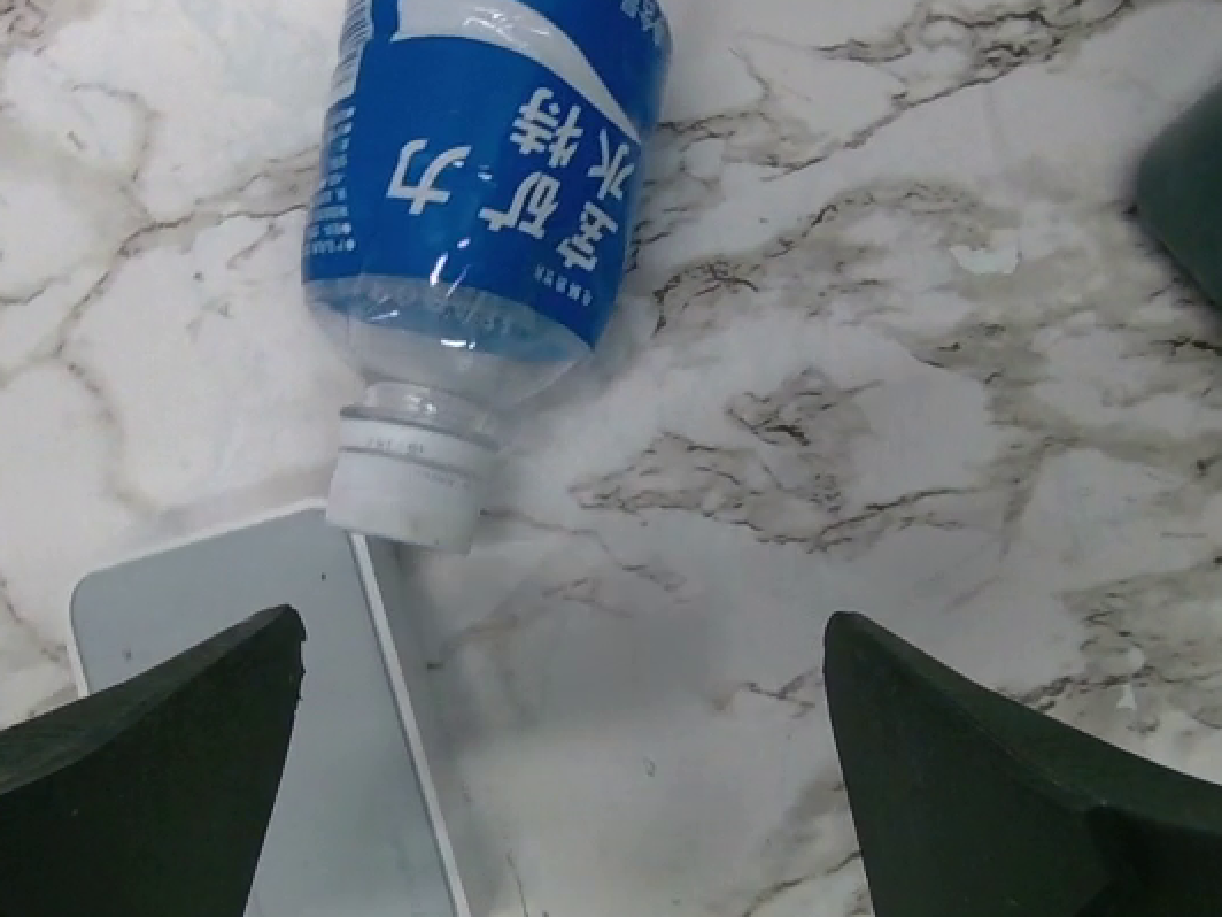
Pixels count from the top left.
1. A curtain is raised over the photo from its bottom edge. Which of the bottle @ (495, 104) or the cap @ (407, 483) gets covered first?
The cap
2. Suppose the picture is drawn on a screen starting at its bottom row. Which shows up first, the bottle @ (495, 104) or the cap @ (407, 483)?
The cap
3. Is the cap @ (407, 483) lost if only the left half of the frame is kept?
No
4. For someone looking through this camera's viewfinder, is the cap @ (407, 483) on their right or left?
Left
